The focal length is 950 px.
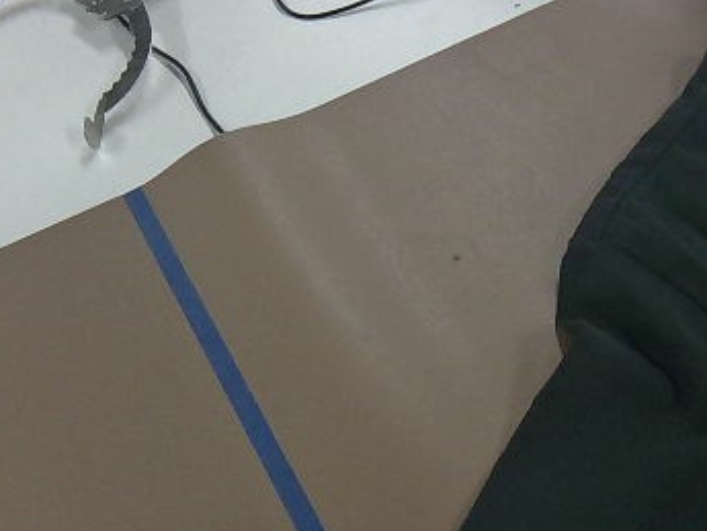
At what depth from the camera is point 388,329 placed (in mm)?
437

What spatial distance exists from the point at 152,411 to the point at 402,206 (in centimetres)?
15.4

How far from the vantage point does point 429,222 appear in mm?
465

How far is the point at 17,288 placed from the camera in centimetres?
45.5

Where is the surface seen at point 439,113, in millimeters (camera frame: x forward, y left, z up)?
(498, -45, 79)

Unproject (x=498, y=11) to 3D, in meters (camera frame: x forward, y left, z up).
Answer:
(0.682, -0.104, 0.182)

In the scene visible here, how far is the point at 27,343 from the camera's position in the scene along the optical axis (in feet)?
1.445

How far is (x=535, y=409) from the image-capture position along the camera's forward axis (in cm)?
41.0

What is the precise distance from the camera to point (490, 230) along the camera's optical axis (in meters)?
0.463

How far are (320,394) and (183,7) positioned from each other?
380 mm

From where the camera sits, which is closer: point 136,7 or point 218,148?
point 218,148

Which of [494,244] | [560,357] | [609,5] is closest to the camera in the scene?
[560,357]

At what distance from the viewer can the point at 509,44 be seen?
52.1 cm

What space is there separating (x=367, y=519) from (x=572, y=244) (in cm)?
15.9

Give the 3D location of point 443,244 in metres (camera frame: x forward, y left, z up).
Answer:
(0.458, -0.043, 0.010)

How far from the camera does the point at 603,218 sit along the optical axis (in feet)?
1.479

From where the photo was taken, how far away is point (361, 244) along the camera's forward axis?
45.9cm

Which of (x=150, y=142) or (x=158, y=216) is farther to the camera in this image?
(x=150, y=142)

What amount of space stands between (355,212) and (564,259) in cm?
10.3

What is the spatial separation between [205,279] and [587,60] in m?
0.237

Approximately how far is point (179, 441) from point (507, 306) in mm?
160

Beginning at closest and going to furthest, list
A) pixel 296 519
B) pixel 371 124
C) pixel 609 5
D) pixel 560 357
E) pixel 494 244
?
pixel 296 519 < pixel 560 357 < pixel 494 244 < pixel 371 124 < pixel 609 5
